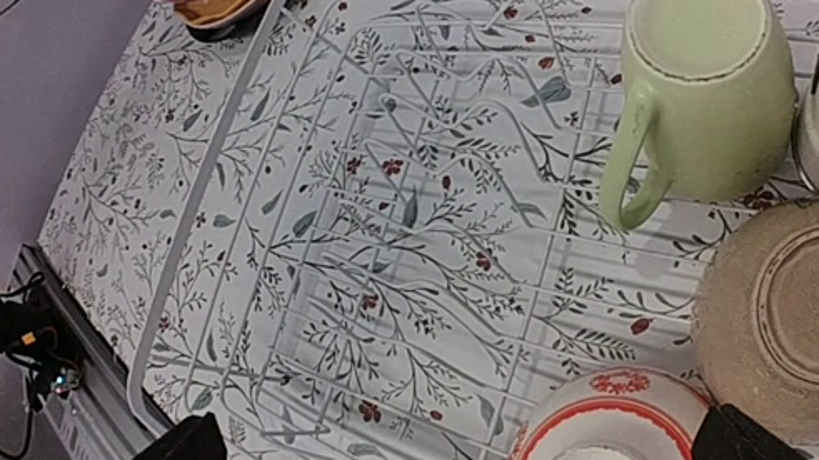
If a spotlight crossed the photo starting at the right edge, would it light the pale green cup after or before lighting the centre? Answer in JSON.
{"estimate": "before"}
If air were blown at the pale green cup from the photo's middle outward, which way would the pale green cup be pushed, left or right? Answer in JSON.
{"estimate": "right"}
